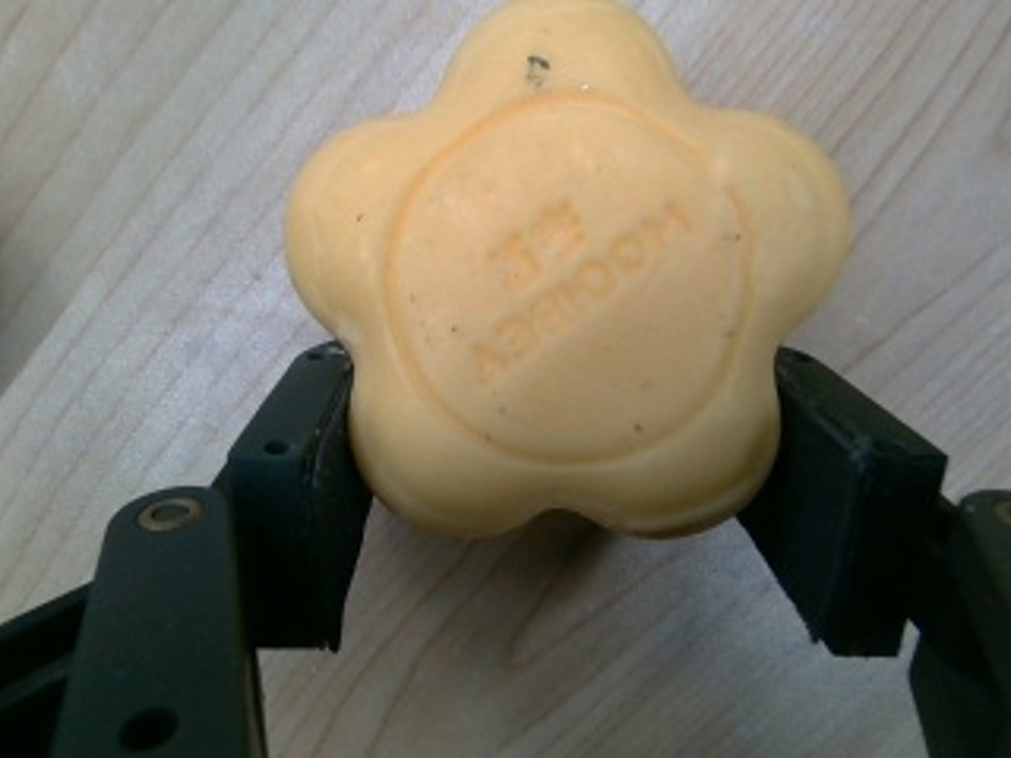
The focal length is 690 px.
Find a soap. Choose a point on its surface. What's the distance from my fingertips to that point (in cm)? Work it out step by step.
Where the fingertips would meet: pixel (541, 391), depth ≈ 11.2 cm
Soap: pixel (567, 238), depth ≈ 6.2 cm
Forward = object depth - fingertip depth = 6.2 - 11.2 = -5.0 cm
Right of the fingertips ≈ -0.2 cm
Down from the fingertips ≈ -1.5 cm
Straight-line distance = √(forward² + right² + down²) = √((-5.0)² + (-0.2)² + (-1.5)²) = 5.2 cm
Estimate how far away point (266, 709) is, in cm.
11.7
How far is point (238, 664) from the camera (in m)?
0.051
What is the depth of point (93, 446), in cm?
11.3
